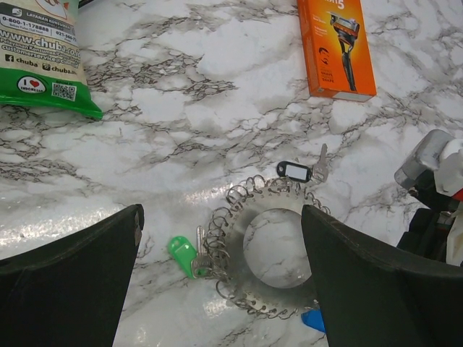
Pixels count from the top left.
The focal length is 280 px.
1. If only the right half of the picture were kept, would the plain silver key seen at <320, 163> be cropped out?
no
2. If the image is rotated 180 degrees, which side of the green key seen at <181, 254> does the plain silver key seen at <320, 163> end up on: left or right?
left
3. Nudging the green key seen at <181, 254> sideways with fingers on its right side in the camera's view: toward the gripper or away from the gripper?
away from the gripper
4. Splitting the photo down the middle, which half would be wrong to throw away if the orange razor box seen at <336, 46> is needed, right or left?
right
